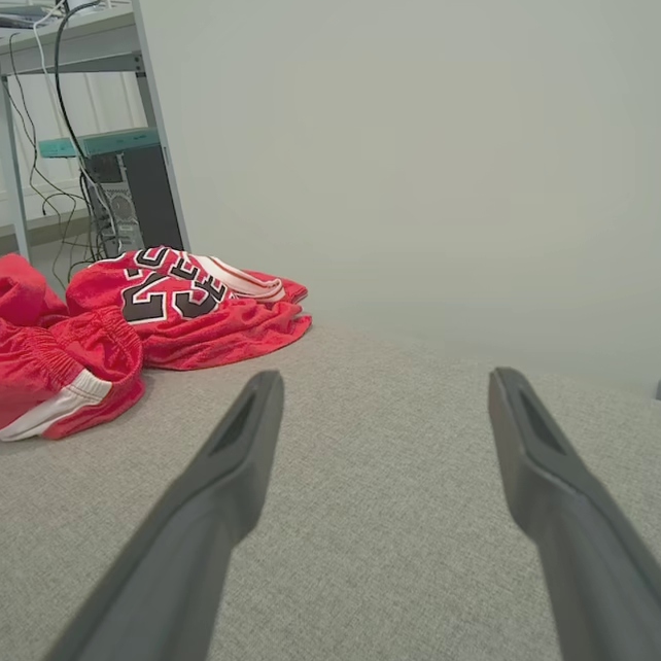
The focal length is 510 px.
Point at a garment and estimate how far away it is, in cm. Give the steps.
Location: (211, 313)
Edges: (68, 286), (298, 338)
Apparent span = sqrt((298 - 68)**2 + (338 - 286)**2) = 236 px
Real span ~ 20.9 cm
Distance from the camera = focal length * real span / apparent span = 510 * 20.9 / 236 = 45.2 cm
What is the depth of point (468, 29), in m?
0.61
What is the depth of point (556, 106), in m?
0.59
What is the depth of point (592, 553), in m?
0.07
